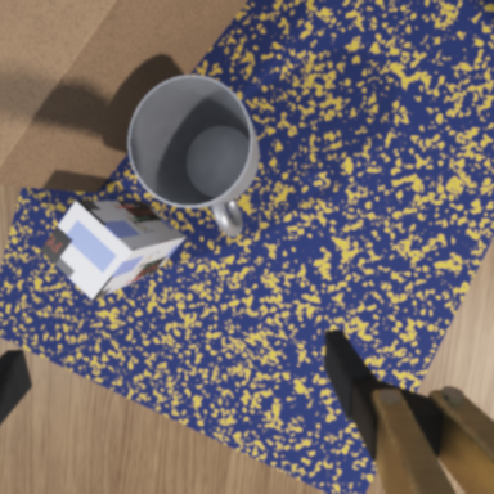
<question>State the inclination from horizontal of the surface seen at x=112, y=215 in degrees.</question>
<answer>90</answer>
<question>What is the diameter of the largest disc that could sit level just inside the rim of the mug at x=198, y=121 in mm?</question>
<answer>83</answer>
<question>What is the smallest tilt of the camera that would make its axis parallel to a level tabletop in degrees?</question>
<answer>80</answer>
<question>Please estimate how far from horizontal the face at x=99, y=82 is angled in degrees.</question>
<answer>90</answer>
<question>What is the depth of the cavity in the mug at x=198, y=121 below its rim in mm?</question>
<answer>105</answer>
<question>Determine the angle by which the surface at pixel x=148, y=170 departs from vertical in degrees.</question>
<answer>1</answer>
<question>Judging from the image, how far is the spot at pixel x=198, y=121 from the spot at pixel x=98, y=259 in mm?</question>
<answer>155</answer>
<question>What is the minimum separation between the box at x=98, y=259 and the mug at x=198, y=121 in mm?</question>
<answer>35</answer>
